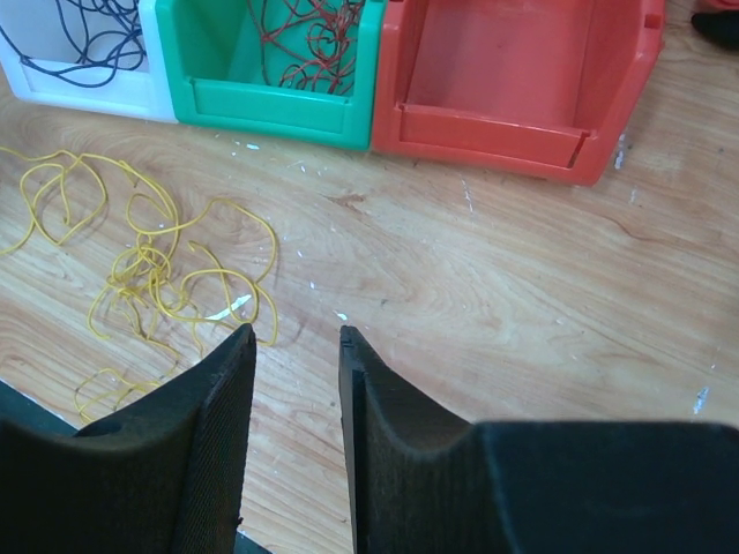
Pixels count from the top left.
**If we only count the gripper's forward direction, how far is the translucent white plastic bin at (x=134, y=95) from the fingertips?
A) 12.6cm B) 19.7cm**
B)

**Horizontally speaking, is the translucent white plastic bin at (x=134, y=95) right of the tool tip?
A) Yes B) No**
B)

